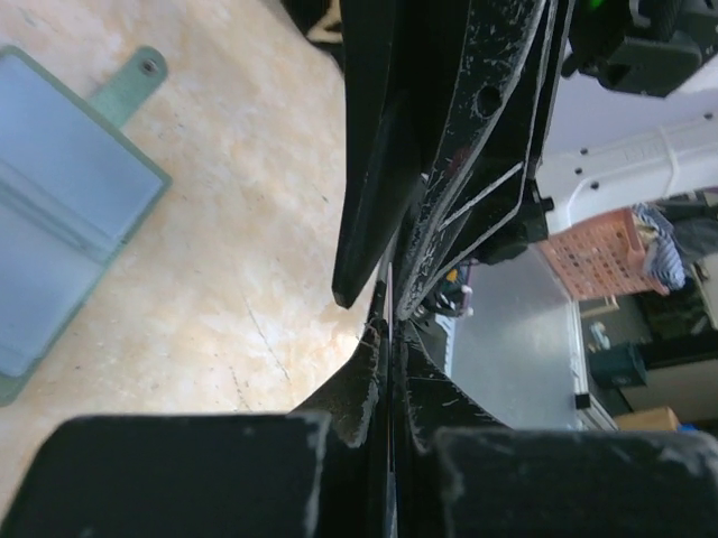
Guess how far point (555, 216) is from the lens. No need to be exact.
42 centimetres
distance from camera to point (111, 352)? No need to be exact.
26 centimetres
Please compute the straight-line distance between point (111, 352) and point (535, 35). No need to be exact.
25 centimetres
